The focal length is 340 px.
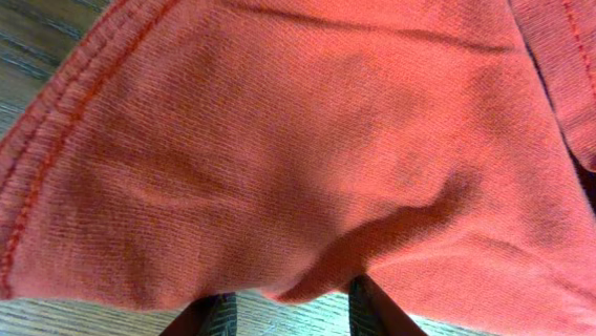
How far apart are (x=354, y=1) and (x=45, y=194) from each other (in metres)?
0.085

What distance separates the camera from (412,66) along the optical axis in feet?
0.305

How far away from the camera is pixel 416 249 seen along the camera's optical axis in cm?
10.3

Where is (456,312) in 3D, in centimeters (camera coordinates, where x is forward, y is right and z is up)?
(11.7, 5.5, -5.0)

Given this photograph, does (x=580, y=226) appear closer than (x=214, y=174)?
No

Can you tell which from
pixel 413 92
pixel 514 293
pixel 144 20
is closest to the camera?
pixel 144 20

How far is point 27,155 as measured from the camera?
7.4 centimetres

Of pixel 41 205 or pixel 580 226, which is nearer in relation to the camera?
pixel 41 205

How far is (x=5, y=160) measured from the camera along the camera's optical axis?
73 millimetres

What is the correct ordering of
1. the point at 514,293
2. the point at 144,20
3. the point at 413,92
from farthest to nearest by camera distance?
the point at 514,293, the point at 413,92, the point at 144,20

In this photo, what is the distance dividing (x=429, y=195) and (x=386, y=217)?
0.048 ft

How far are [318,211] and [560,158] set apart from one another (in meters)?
0.080

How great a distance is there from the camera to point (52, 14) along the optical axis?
0.251ft

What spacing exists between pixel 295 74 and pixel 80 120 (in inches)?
2.00

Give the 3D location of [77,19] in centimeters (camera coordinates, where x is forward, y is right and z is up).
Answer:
(7.8, -5.1, 3.4)

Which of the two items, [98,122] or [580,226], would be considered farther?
[580,226]

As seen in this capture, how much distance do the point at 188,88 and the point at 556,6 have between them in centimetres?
10.6

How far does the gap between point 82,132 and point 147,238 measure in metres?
0.029

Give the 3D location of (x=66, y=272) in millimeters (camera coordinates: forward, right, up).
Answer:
(80, -55, -25)

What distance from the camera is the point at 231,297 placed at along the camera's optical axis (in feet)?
0.286

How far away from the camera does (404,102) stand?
0.311 ft

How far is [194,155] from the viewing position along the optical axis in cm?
8.3

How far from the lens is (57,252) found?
0.257 feet
